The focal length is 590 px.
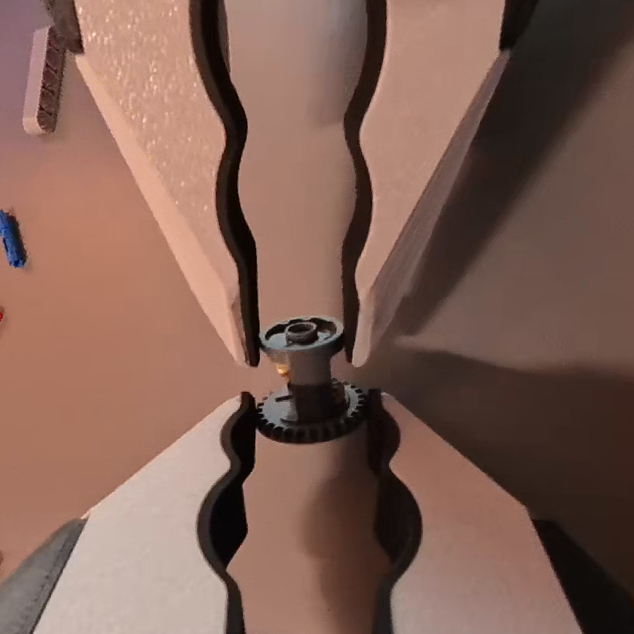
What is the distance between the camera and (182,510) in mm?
90

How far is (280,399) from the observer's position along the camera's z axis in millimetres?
143

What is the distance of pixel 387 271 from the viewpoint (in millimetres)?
121

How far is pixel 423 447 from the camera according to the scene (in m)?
0.109

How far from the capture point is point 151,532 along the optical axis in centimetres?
8.5

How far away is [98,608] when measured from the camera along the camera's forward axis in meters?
0.070
